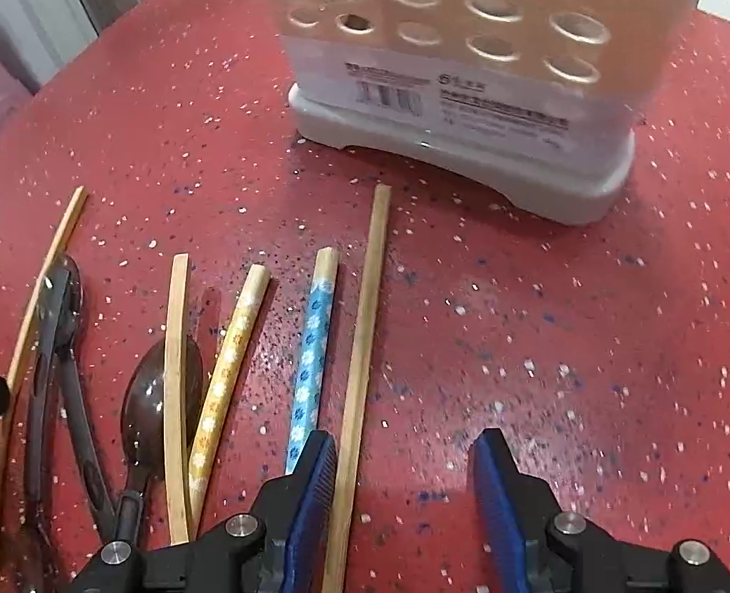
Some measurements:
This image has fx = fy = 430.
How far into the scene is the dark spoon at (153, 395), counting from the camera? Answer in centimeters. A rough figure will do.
Estimated at 13 cm.
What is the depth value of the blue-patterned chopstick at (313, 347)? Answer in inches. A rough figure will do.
I'd estimate 5 in.
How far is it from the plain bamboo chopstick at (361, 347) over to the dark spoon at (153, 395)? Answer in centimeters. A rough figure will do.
I'd say 7 cm.
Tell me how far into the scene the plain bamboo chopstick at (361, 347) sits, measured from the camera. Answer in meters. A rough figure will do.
Estimated at 0.13 m.
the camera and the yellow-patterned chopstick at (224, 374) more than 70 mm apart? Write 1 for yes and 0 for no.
1
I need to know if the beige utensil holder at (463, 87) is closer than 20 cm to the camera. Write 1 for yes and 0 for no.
1
